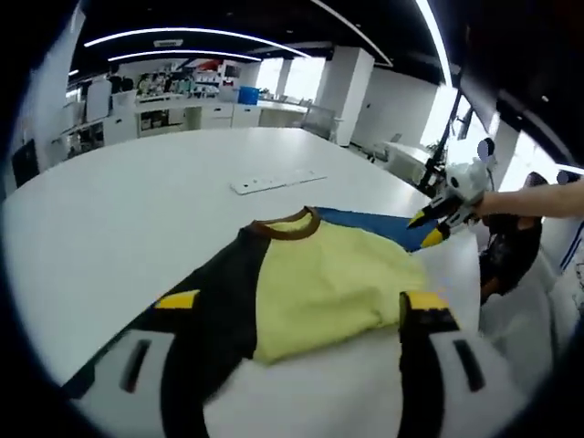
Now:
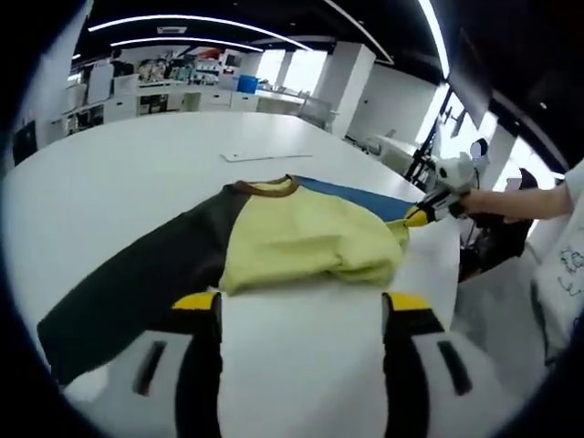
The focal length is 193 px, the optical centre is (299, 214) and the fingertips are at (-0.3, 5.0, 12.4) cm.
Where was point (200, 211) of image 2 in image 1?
[216, 265]
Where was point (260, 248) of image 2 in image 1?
[290, 310]
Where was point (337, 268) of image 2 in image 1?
[376, 326]
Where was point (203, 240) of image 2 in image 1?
[227, 305]
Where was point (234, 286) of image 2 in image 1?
[270, 360]
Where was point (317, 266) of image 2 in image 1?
[354, 328]
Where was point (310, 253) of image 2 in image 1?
[345, 309]
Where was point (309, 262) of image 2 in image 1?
[346, 322]
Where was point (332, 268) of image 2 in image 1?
[371, 326]
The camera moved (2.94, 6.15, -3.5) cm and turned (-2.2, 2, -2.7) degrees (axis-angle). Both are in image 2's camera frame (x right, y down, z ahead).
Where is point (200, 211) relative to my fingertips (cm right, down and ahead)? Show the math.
In image 1: (216, 265)
Lens distortion: too large to triangulate
Depth ≈ 26.9 cm
Right of the camera ≈ -15.4 cm
Down from the camera ≈ -0.4 cm
From the fingertips = (right, down, depth) − fingertips = (-15.4, -0.4, 26.9) − (-0.3, 5.0, 12.4) = (-15.1, -5.4, 14.5) cm
Is that point where the fingertips would close? no
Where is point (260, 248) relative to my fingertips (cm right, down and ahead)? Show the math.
In image 1: (290, 310)
Lens distortion: too large to triangulate
Depth ≈ 25.1 cm
Right of the camera ≈ -5.3 cm
Down from the camera ≈ 4.6 cm
From the fingertips = (right, down, depth) − fingertips = (-5.3, 4.6, 25.1) − (-0.3, 5.0, 12.4) = (-5.0, -0.4, 12.7) cm
Is that point where the fingertips would close? no
